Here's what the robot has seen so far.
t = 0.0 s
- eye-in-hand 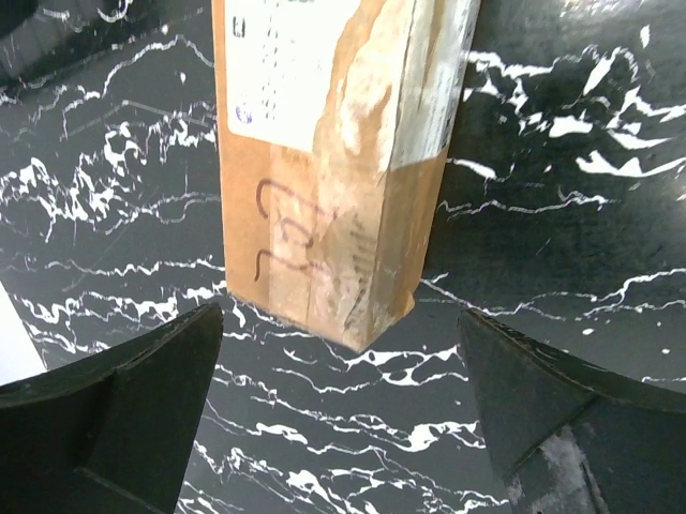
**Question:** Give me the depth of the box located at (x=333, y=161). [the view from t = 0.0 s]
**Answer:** 13.8 cm

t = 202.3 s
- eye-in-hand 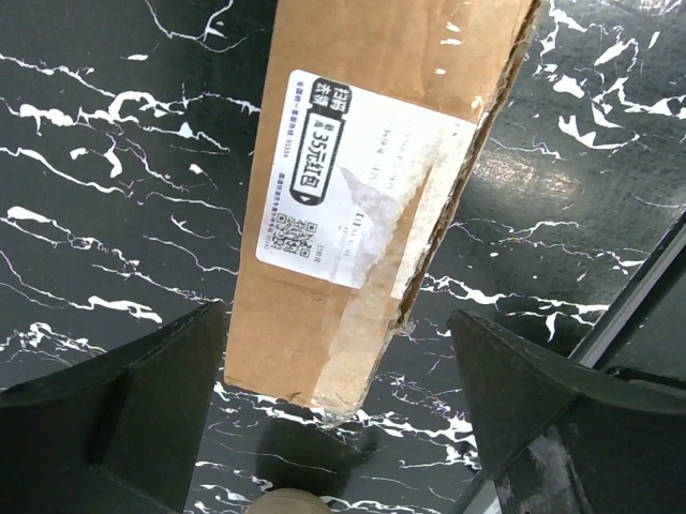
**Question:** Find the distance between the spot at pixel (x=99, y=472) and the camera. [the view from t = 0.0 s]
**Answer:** 7.6 cm

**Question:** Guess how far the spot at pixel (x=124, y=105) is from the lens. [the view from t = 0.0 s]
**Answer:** 28.0 cm

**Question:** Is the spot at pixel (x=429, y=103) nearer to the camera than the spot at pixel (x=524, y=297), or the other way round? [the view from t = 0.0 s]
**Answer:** The spot at pixel (x=429, y=103)

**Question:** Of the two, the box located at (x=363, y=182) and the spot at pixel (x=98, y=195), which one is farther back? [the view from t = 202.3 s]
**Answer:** The spot at pixel (x=98, y=195)

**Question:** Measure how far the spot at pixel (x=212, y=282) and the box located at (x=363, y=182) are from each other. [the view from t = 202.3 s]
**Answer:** 16.1 cm

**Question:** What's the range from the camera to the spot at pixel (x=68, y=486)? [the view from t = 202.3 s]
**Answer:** 6.7 cm

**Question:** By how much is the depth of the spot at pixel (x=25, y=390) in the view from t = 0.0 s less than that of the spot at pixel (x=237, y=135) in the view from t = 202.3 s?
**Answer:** 15.1 cm

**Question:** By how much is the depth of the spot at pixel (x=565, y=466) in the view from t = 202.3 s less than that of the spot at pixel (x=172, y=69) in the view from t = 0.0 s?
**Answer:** 17.4 cm

